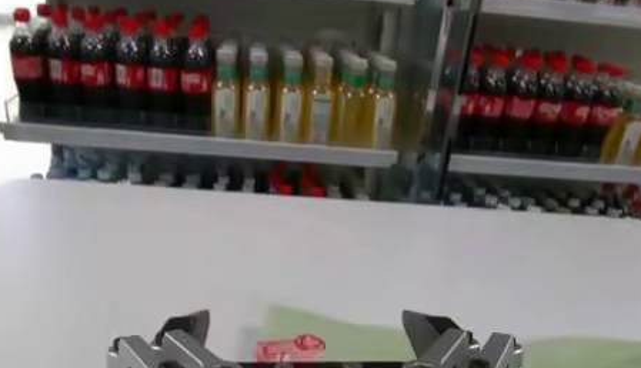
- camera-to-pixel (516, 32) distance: 56.5 inches
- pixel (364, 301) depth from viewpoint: 14.5 inches
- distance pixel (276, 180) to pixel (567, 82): 28.8 inches
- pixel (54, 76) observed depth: 38.5 inches
